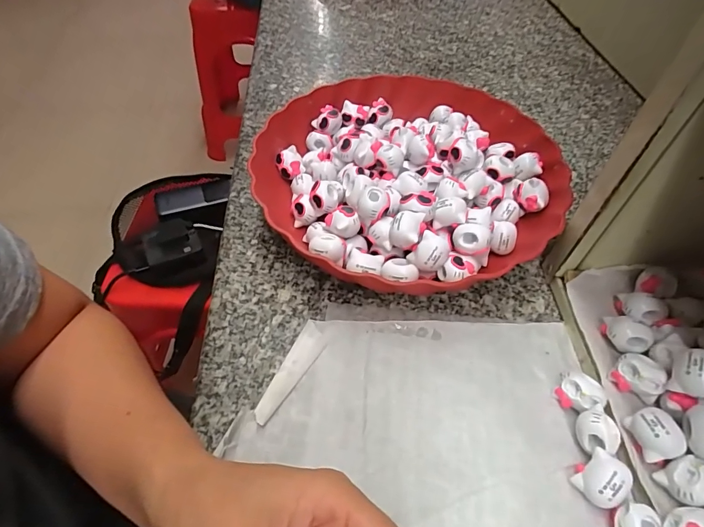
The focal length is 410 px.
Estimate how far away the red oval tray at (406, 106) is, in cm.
34.3
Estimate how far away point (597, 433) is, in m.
0.218
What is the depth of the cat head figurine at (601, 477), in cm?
21.4
